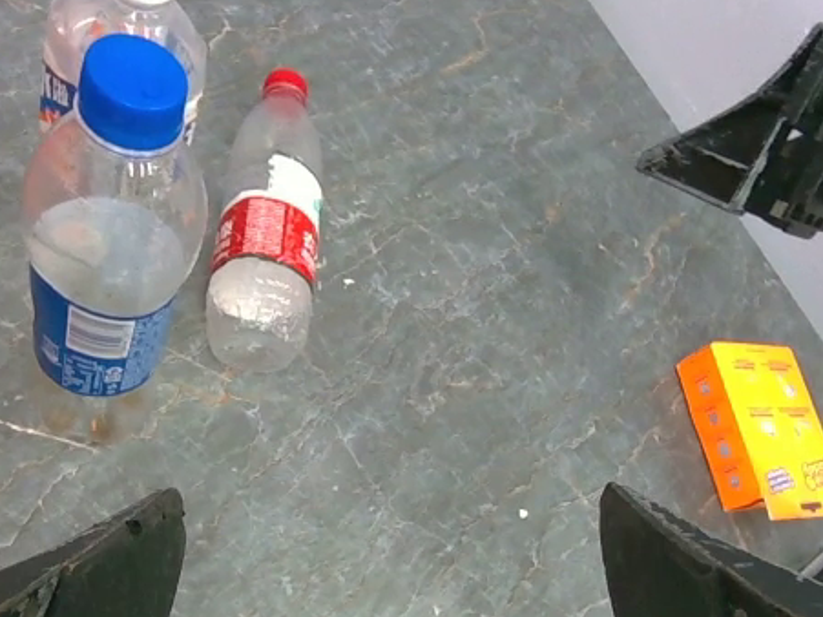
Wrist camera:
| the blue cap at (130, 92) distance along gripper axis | 0.119 meters. |
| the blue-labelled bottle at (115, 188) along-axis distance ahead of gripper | 0.121 meters. |
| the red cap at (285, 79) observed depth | 0.500 meters. |
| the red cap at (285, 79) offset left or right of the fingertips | Left by 0.077 meters. |
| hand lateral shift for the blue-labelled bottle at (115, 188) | Left by 0.089 meters. |
